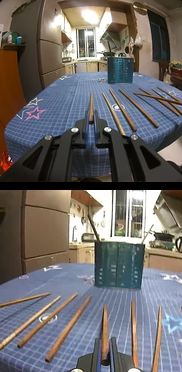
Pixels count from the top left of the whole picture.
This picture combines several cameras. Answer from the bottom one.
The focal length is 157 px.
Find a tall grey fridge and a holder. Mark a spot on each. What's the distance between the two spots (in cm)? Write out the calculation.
Tall grey fridge: pixel (44, 204), depth ≈ 88.0 cm
Holder: pixel (118, 265), depth ≈ 43.9 cm
Difference in the image plane ≈ 73.1 cm
Depth difference = 88.0 - 43.9 = 44.1 cm
Straight-line distance = sqrt(difference in the image plane^2 + depth difference^2) = sqrt(73.1^2 + 44.1^2) = 85.4 cm
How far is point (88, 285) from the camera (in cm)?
49.3
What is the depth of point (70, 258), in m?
1.806
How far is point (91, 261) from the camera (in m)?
2.283
